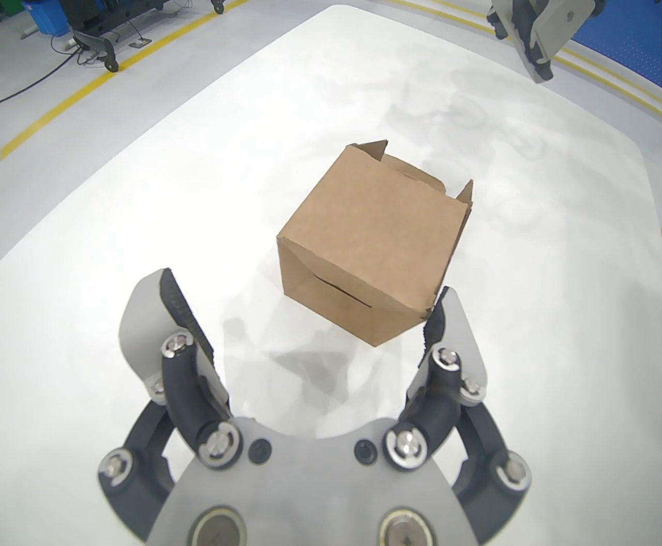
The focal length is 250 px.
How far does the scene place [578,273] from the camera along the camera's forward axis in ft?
0.749

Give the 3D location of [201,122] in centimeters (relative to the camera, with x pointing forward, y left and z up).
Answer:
(26.3, 12.5, 16.9)

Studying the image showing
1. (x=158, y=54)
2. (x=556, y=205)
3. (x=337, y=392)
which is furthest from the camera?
(x=158, y=54)

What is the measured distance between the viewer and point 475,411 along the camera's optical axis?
7.5 cm

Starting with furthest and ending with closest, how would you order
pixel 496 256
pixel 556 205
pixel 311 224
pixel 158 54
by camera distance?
pixel 158 54 > pixel 556 205 > pixel 496 256 > pixel 311 224

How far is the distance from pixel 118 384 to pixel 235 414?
0.255ft

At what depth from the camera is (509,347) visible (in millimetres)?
190

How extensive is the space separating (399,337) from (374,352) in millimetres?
23

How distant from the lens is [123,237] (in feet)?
0.651

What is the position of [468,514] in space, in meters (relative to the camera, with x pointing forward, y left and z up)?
(0.053, -0.036, -0.056)

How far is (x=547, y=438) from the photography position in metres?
0.164

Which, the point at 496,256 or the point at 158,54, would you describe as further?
the point at 158,54

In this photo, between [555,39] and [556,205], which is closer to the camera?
[555,39]

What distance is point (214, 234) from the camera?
20.7cm

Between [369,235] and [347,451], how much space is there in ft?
0.290

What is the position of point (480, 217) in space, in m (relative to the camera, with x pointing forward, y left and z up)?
(0.243, -0.164, 0.059)

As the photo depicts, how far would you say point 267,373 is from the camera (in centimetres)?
16.5

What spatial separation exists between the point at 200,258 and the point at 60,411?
5.19 inches

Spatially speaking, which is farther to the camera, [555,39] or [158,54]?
[158,54]

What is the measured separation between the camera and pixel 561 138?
323 mm

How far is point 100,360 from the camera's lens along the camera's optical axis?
157 millimetres

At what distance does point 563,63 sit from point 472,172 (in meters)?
2.861

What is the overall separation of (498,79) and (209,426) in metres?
0.564
